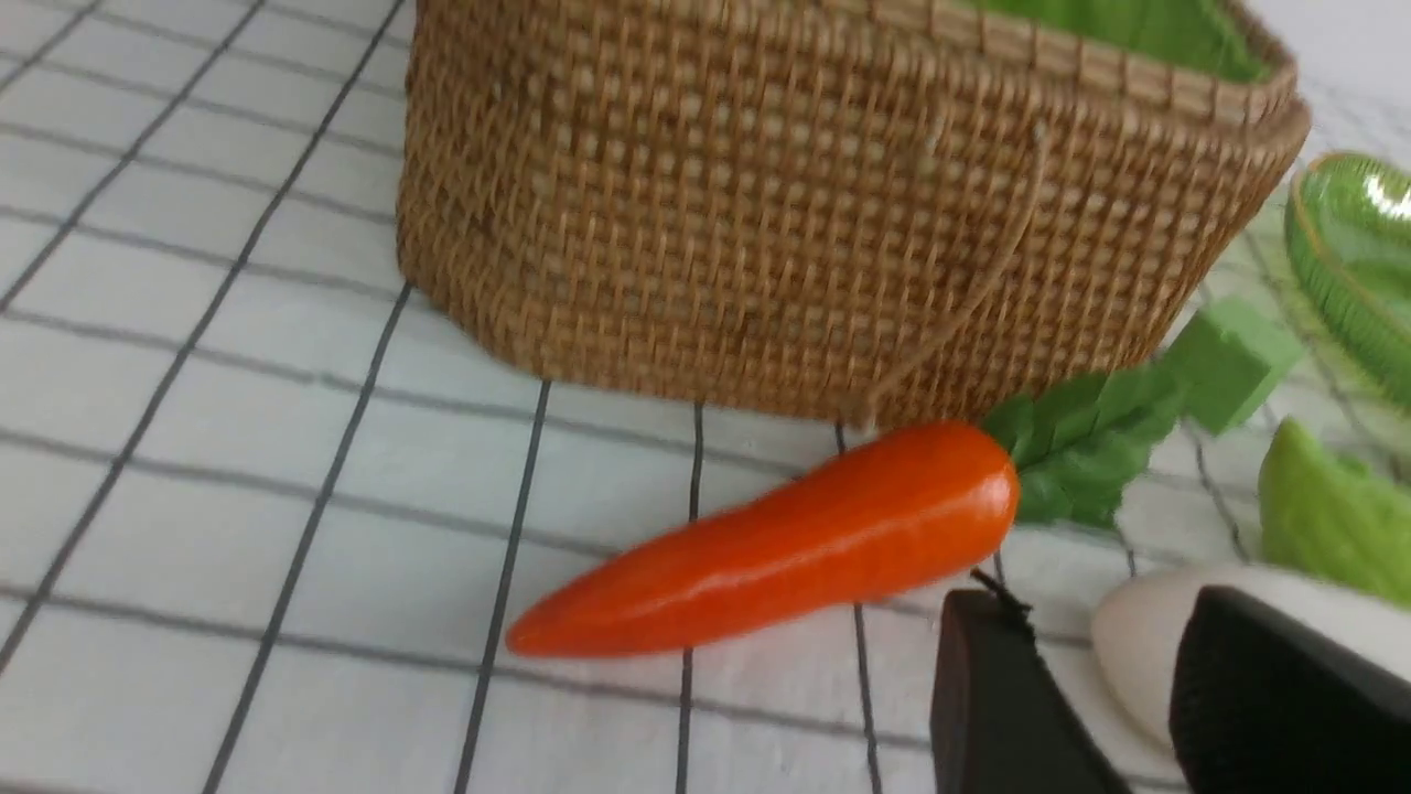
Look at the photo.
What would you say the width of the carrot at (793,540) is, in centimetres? Roughly 3.2 cm
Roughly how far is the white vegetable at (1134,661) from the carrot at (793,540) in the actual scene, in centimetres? Roughly 10.1 cm
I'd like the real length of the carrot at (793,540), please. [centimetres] Roughly 13.8 cm
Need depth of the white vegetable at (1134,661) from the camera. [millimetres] Roughly 269 mm
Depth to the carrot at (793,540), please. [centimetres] Roughly 25.2 cm
